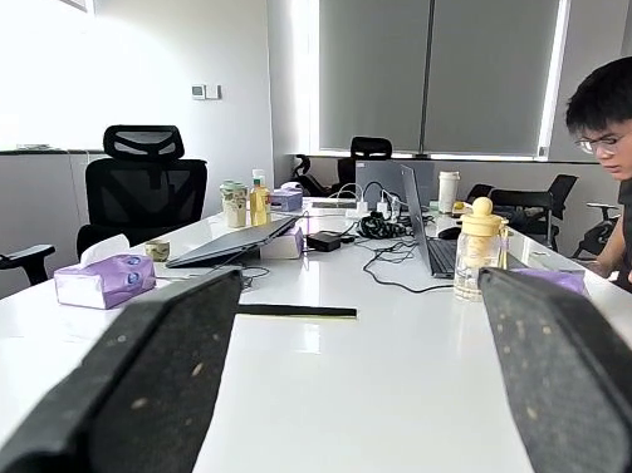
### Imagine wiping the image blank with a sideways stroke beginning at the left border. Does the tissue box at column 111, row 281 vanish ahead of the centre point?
Yes.

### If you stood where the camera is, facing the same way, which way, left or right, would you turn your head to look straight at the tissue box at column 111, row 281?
Left.

